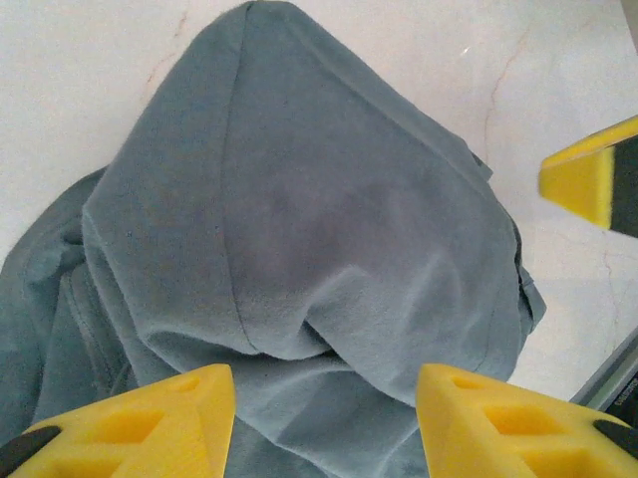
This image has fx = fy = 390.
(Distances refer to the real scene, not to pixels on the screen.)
What is the Euclidean distance between the spot at pixel (197, 356) and the spot at pixel (440, 51)? Use a full sentence.

From the spot at pixel (197, 356) to the spot at pixel (440, 51) it is 30.7 cm.

What is the Euclidean distance between the spot at pixel (172, 201) and the spot at pixel (362, 292)? Use a full sentence.

From the spot at pixel (172, 201) to the spot at pixel (362, 292) it is 7.5 cm.

What is the Euclidean distance between the spot at pixel (486, 145) and the spot at pixel (591, 245)? Use a full sentence.

From the spot at pixel (486, 145) to the spot at pixel (591, 245) it is 16.6 cm.

Checking: how far is the spot at pixel (176, 445) from my camera right now? Use a full sentence.

From the lens, the spot at pixel (176, 445) is about 6.2 cm away.

Check whether the distance from the camera to the spot at pixel (172, 201) exceeds 32 cm. Write 1 for yes and 0 for no.

0

Is the spot at pixel (591, 245) or the spot at pixel (362, 292) the nearer one? Use a full sentence.

Between the spot at pixel (591, 245) and the spot at pixel (362, 292), the lens is nearest to the spot at pixel (362, 292).

The spot at pixel (486, 145) — depth? Use a full sentence.

In this image, the depth of the spot at pixel (486, 145) is roughly 33.9 cm.

